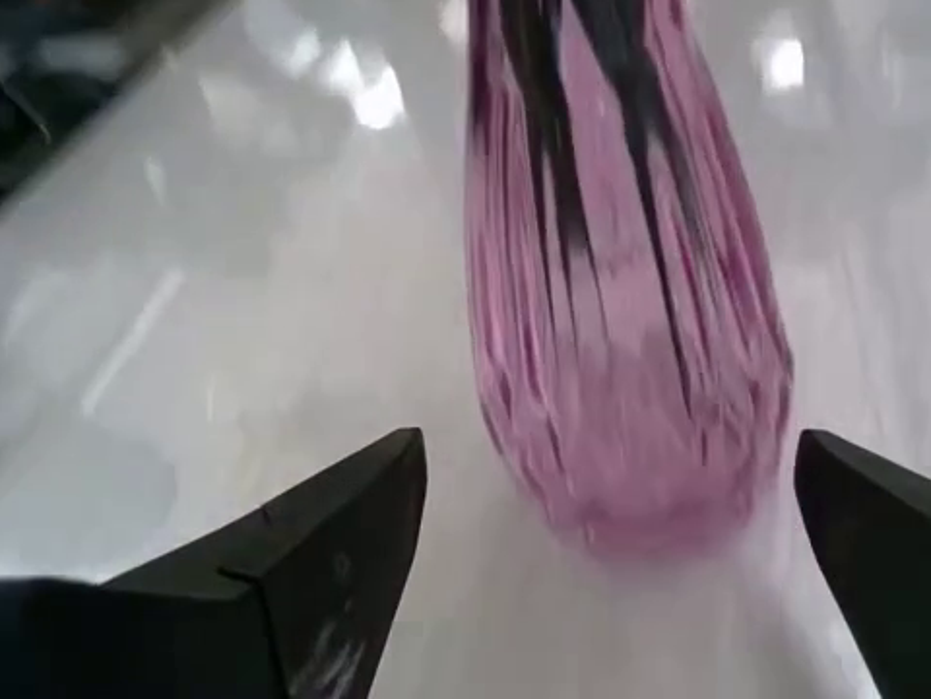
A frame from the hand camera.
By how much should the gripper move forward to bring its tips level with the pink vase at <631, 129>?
Approx. 0.027 metres
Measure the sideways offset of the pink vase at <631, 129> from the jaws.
Right by 0.004 metres
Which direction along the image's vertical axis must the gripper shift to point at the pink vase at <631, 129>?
Up
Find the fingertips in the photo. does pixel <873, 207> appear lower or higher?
Higher
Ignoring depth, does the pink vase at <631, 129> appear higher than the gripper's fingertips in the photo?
Yes
